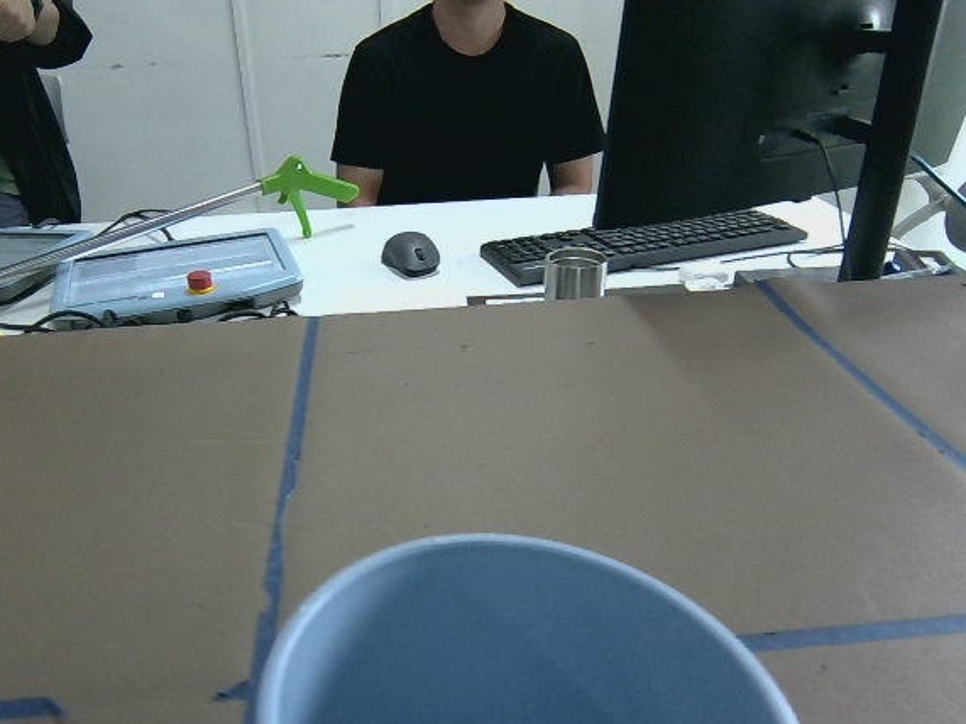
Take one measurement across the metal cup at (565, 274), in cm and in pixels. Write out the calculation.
Actual span ≈ 5.7 cm
Edges: (543, 274), (606, 274)
Span in pixels = 606 − 543 = 63 px
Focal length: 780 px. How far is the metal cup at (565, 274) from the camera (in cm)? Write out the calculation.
Distance from the camera = focal length × actual span / span in pixels = 780 × 5.7 / 63 = 70.6 cm
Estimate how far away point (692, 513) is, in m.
0.43
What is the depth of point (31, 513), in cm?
45.2
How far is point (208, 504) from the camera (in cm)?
45.2
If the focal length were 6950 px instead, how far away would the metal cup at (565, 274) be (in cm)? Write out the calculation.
Distance from the camera = focal length × actual span / span in pixels = 6950 × 5.7 / 63 = 628.8 cm
